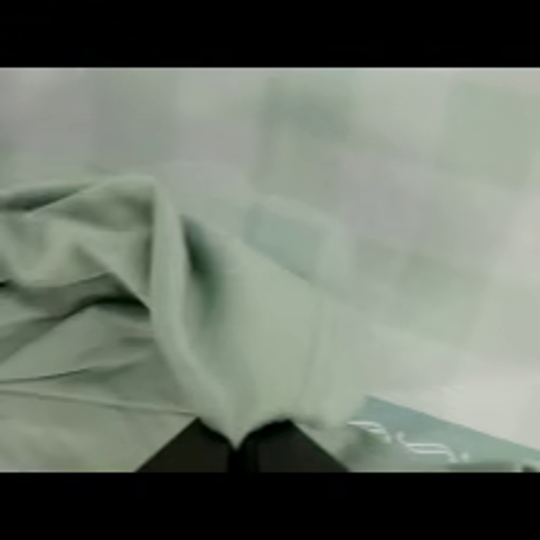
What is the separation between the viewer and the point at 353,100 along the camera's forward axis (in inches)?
9.76

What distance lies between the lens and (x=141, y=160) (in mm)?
274

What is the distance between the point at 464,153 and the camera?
25.3 centimetres

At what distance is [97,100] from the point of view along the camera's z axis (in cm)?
26.8

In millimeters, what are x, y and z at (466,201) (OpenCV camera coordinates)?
(109, -46, 260)

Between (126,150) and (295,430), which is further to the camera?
(126,150)

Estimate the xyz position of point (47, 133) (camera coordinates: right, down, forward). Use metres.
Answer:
(-0.094, -0.084, 0.278)

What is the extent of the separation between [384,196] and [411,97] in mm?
44

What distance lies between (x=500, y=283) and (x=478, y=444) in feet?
0.291

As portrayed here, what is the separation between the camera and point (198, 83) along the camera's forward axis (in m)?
0.254

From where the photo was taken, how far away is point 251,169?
0.268 meters

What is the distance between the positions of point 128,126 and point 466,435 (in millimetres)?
236

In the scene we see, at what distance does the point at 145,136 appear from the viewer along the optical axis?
26.9 centimetres

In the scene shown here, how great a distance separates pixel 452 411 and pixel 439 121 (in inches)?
5.78

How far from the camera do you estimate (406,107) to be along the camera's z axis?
0.248 m

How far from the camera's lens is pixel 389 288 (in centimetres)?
27.7

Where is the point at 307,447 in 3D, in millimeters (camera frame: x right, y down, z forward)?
(19, 39, 145)

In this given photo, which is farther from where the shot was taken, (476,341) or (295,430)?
(476,341)

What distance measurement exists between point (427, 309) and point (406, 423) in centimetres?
6.5

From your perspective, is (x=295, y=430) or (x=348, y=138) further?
(x=348, y=138)

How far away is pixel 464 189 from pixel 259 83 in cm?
10.7
